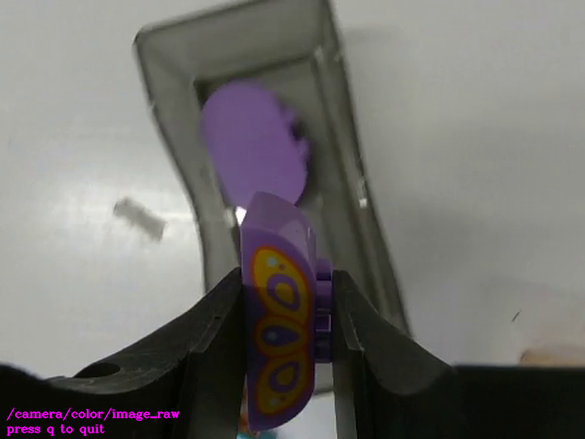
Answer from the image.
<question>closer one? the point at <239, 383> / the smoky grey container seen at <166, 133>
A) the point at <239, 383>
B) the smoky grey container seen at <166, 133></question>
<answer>A) the point at <239, 383></answer>
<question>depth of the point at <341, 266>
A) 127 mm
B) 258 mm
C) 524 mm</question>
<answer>B) 258 mm</answer>
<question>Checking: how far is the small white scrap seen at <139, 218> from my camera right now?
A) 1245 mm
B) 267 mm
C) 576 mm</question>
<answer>B) 267 mm</answer>
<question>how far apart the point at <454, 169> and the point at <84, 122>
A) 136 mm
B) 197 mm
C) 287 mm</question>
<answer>B) 197 mm</answer>
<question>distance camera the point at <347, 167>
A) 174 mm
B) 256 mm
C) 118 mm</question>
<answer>B) 256 mm</answer>
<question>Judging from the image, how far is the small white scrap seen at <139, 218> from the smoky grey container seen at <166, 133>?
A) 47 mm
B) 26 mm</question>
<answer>A) 47 mm</answer>
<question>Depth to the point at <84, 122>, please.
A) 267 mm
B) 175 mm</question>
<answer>A) 267 mm</answer>
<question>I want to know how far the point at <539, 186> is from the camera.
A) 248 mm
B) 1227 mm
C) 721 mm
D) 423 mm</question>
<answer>A) 248 mm</answer>
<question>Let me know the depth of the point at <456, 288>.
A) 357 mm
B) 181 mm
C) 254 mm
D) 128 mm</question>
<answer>C) 254 mm</answer>
